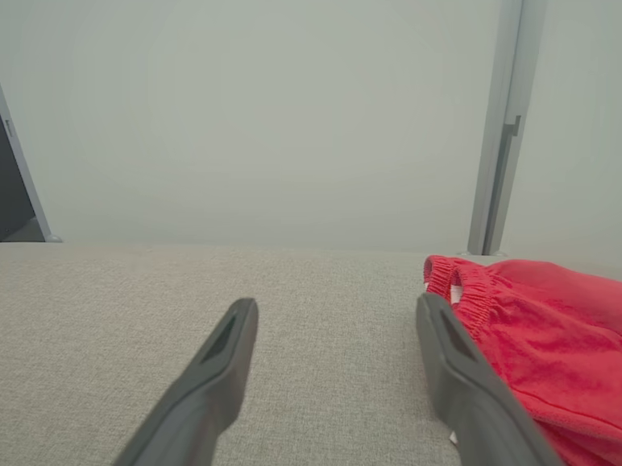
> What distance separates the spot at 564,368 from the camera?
About 22.0 cm.
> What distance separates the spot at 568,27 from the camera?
About 65.9 cm.
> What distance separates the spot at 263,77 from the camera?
About 77.1 cm.
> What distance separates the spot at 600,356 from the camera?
About 23.2 cm.
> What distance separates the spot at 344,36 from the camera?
About 72.3 cm.
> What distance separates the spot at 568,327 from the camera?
About 23.6 cm.
